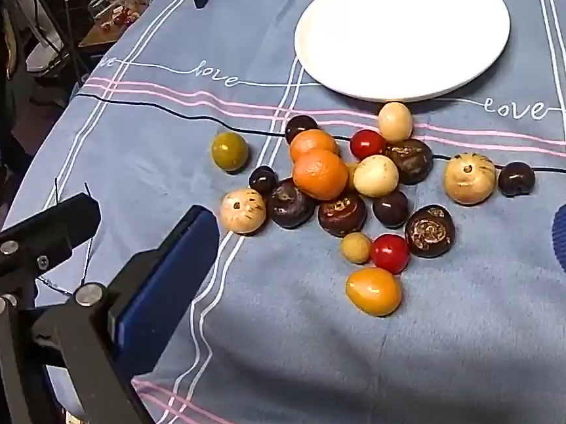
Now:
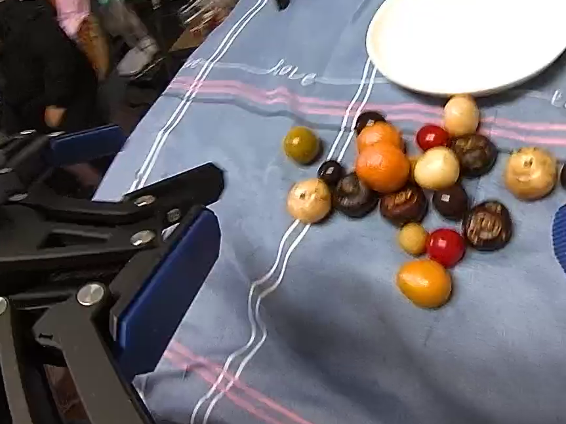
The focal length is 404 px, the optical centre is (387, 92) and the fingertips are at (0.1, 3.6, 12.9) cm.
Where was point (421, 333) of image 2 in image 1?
[376, 341]
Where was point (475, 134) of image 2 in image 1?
[410, 140]
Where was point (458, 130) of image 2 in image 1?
[394, 136]
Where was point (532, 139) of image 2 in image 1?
[467, 144]
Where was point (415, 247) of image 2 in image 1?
[359, 255]
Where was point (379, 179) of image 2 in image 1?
[319, 187]
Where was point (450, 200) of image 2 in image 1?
[392, 207]
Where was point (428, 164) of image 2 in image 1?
[368, 171]
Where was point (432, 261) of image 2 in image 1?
[379, 268]
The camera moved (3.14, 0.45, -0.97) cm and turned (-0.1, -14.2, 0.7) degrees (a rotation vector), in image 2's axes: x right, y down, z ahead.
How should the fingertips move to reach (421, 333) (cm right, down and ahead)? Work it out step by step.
In image 1: (376, 341)
Lens distortion: too large to triangulate
Estimated depth: about 26.5 cm
Right of the camera: about 2.6 cm
Down from the camera: about 18.2 cm
Offset = (right, down, depth) - fingertips = (2.6, 18.2, 26.5) - (0.1, 3.6, 12.9) = (2.5, 14.6, 13.6) cm
If I closed now, would that point be between the fingertips? no
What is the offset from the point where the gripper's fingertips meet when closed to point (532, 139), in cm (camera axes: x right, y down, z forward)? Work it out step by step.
In image 1: (467, 144)
Lens distortion: too large to triangulate
Estimated depth: about 35.7 cm
Right of the camera: about 13.5 cm
Down from the camera: about 4.3 cm
Offset = (right, down, depth) - fingertips = (13.5, 4.3, 35.7) - (0.1, 3.6, 12.9) = (13.4, 0.7, 22.8) cm
If I closed now, would that point be between the fingertips? no
